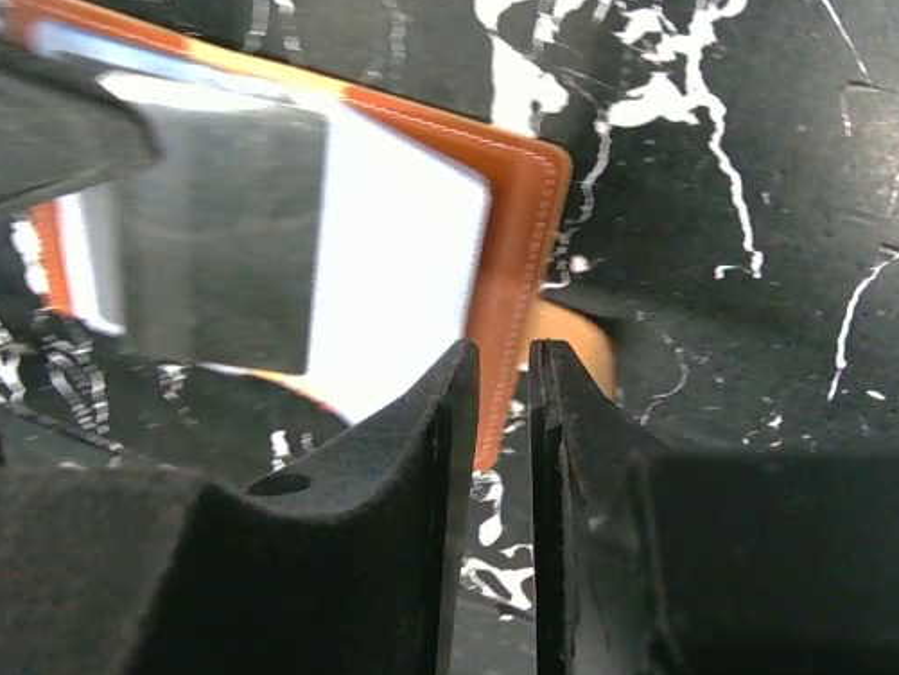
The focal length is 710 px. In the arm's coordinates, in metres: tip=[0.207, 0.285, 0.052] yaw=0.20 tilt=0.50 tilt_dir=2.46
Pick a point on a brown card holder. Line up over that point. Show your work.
Brown card holder: pixel (526, 171)
Where the gripper would land: (555, 271)
Offset right in the image ~ -0.007 m
Offset up in the image ~ 0.027 m
Image right, in the arm's axes = (cos(yaw), sin(yaw)) = (cos(0.20), sin(0.20)) = (0.980, 0.199)
Image up, in the arm's axes = (-sin(yaw), cos(yaw)) = (-0.199, 0.980)
Move = offset right * image right + offset up * image up = -0.007 * (0.980, 0.199) + 0.027 * (-0.199, 0.980) = (-0.012, 0.025) m
Target = tip + move = (0.207, 0.285) + (-0.012, 0.025) = (0.195, 0.310) m
Distance to move = sqrt((-0.012)**2 + 0.025**2) = 0.028 m
Lined up before moving (within 0.02 m)? 0.028 >= 0.02, so no
